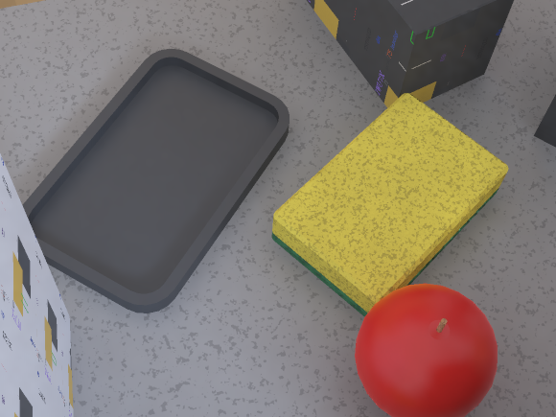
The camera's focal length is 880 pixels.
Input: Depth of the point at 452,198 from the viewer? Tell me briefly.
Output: 452 millimetres from the camera.
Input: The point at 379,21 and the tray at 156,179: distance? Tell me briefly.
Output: approx 147 millimetres
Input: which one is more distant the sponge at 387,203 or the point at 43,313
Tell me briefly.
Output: Probably the sponge at 387,203.
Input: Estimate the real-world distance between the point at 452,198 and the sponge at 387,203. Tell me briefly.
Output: Estimated: 34 millimetres.
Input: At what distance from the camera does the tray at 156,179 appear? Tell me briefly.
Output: 475 millimetres.
